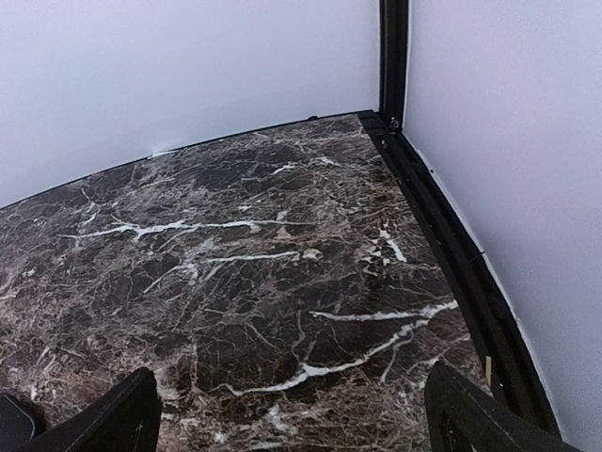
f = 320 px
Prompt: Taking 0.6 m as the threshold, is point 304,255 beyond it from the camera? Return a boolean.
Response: false

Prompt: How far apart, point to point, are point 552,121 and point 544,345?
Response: 0.180 m

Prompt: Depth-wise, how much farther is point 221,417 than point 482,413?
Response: 0.134 m

